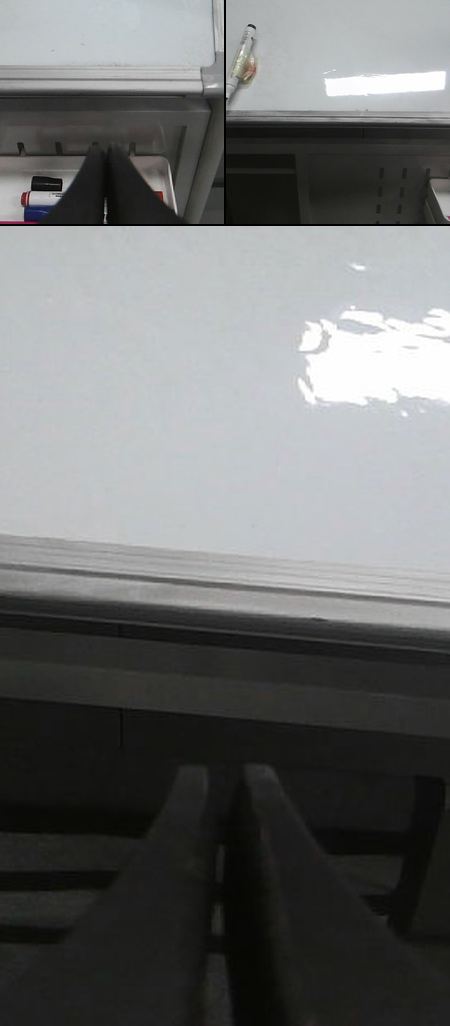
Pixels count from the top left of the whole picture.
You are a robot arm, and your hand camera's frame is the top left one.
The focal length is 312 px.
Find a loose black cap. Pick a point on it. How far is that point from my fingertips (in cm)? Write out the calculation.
Where the fingertips would meet: at (108, 168), depth ≈ 11.7 cm
Loose black cap: at (46, 182), depth ≈ 33.8 cm
Ahead = object depth − fingertip depth = 33.8 − 11.7 = 22.1 cm
Right of the fingertips ≈ -6.6 cm
Down from the fingertips ≈ 7.5 cm
Straight-line distance = √(ahead² + right² + down²) = √(22.1² + (-6.6)² + 7.5²) = 24.3 cm
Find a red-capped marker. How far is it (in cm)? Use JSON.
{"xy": [44, 198], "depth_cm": 32.6}
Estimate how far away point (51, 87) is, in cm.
21.9
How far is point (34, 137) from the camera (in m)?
0.324
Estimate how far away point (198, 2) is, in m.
0.233
